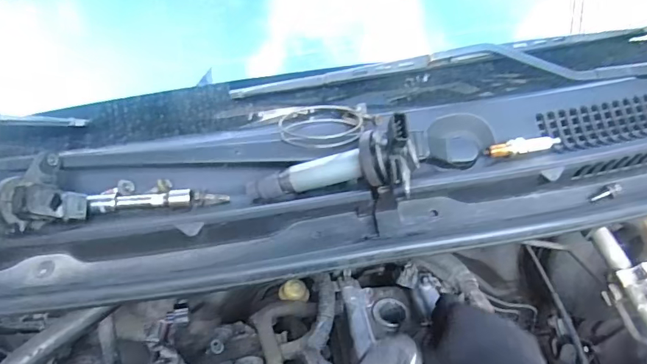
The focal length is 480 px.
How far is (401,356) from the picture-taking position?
33.4 cm

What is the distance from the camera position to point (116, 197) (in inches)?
16.46

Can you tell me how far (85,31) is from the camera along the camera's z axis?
8.300 ft

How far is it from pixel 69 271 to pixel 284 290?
300 millimetres

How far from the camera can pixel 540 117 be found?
0.472 meters

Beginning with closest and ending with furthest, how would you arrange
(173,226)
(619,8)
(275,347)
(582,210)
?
1. (173,226)
2. (582,210)
3. (275,347)
4. (619,8)

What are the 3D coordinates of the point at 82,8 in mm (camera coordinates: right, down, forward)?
(-1238, -894, 2473)

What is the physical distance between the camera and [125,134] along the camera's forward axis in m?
0.446

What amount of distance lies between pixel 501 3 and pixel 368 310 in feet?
7.551

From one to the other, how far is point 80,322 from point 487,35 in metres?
2.344

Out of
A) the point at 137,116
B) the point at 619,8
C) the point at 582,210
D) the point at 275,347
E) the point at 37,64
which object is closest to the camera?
the point at 582,210

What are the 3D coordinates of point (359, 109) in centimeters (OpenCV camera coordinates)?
(3.3, -6.6, 43.6)

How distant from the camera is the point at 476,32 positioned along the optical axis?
243.9 cm

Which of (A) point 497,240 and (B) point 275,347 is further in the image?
(B) point 275,347

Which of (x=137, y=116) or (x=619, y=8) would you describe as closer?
(x=137, y=116)

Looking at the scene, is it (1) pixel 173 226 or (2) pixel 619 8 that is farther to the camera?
(2) pixel 619 8

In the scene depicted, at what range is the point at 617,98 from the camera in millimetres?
486

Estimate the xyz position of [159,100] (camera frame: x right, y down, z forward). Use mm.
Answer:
(-154, -77, 453)

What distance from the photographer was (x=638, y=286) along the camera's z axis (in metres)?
0.444

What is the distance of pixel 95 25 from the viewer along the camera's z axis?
2568 mm

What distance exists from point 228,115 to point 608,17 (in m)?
1.627

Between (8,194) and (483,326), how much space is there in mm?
410

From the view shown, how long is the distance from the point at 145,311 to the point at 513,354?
489 millimetres
